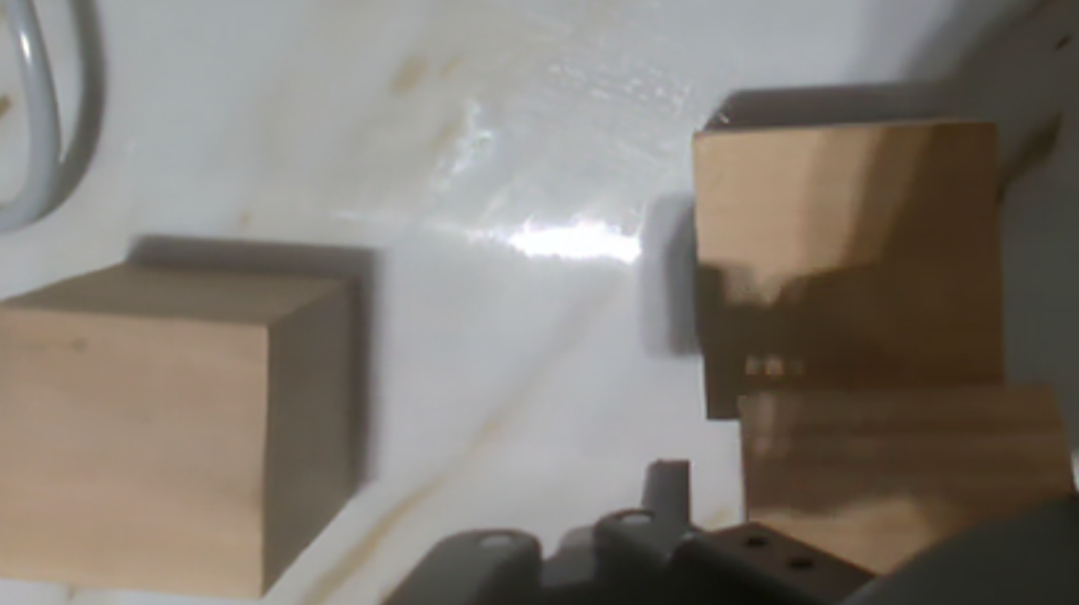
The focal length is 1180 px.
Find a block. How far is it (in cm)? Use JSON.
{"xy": [174, 417], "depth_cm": 24.5}
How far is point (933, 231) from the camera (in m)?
0.233
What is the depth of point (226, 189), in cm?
29.8
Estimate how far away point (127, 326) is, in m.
0.244
